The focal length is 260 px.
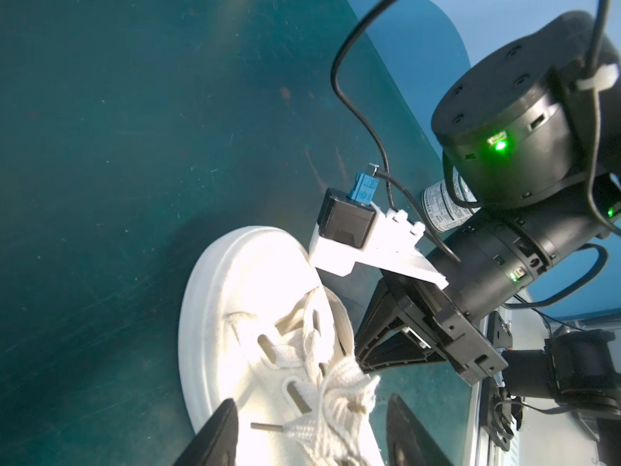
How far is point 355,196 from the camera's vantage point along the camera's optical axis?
164mm

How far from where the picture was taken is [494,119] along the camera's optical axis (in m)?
0.127

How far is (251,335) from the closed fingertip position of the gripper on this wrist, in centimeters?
6.5

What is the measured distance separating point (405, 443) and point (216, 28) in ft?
1.026

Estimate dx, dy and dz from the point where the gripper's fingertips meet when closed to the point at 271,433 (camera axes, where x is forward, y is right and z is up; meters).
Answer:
(0.050, -0.022, -0.048)

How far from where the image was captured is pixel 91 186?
0.155 metres

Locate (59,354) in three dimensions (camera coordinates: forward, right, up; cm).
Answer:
(12.4, -12.2, -5.5)

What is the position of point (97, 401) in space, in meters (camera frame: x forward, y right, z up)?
(0.126, -0.107, -0.079)

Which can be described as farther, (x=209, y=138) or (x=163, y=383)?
(x=209, y=138)

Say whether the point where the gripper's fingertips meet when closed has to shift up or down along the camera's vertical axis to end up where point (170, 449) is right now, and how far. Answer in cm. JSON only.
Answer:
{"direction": "down", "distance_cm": 5.4}

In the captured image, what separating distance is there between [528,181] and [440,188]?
0.269 m

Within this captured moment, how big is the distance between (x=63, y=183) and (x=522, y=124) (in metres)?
0.238

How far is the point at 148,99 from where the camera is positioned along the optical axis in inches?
7.56

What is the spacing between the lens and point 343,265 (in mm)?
169

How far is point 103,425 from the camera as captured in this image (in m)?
0.125

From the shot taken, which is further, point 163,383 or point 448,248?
point 448,248

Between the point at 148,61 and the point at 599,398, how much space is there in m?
0.550

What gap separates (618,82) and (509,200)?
5.7cm

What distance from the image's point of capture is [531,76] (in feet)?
0.412

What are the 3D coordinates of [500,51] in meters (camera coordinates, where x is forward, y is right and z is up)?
(0.153, 0.106, 0.095)

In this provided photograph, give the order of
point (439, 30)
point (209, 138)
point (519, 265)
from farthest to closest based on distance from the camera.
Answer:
point (439, 30), point (209, 138), point (519, 265)

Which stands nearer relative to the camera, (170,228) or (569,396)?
(170,228)

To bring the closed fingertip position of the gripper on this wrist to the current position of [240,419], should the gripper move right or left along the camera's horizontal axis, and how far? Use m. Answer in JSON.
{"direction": "left", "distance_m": 0.037}

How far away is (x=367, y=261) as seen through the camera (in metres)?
0.164

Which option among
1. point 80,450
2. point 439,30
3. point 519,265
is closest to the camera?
point 80,450

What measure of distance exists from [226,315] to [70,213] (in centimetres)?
10.0

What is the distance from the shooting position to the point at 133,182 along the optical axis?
0.169m
